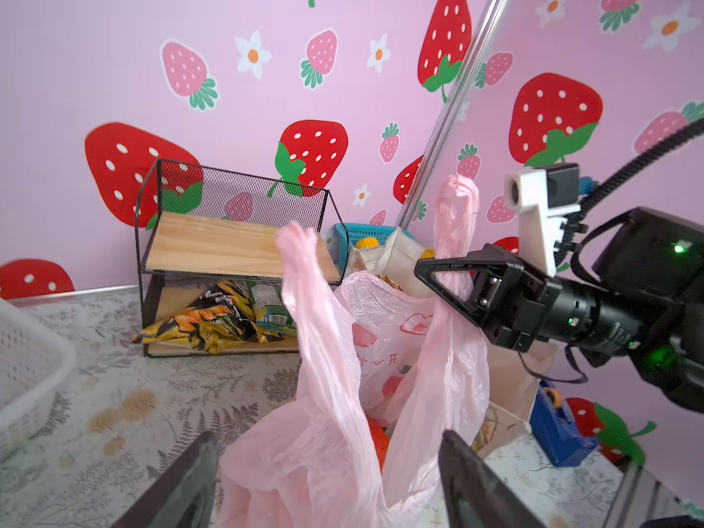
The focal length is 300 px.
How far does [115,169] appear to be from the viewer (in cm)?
46.6

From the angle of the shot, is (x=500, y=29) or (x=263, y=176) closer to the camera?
(x=263, y=176)

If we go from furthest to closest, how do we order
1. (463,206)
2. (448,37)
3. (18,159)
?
(448,37)
(18,159)
(463,206)

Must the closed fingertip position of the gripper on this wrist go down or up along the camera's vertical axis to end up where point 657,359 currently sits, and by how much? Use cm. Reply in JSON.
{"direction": "down", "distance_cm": 2.2}

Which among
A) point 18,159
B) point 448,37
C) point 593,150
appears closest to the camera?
point 18,159

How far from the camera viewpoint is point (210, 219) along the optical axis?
1.672ft

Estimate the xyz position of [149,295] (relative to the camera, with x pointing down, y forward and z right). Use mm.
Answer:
(46, 439, -320)

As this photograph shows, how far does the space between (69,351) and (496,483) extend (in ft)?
1.421

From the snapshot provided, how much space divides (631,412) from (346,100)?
84.1cm

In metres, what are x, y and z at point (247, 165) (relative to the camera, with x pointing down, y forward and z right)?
(-0.187, 0.599, -0.219)

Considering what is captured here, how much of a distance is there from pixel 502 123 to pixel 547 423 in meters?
0.628

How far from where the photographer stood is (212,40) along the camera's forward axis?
46.4cm

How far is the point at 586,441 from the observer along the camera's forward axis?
53.5 cm

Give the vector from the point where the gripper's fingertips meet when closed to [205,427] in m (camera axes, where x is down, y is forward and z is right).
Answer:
(0.162, 0.304, -0.201)

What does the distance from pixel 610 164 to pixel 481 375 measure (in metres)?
0.559

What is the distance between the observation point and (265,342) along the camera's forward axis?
0.519m

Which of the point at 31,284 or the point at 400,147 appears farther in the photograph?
the point at 400,147

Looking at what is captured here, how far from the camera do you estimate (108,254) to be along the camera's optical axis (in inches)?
20.45

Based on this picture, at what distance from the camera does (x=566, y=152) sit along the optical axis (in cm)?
67.3

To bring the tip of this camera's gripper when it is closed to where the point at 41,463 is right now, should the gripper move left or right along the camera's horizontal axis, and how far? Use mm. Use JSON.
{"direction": "left", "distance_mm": 350}

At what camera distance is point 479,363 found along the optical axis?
0.311 meters

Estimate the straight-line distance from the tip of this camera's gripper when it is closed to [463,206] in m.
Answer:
0.200

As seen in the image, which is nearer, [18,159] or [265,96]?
[18,159]

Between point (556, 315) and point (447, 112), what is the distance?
72.0 cm

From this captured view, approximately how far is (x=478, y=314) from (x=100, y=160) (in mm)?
582

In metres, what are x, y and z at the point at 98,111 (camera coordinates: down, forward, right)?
(-0.212, 0.420, -0.379)

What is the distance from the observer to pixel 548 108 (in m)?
0.690
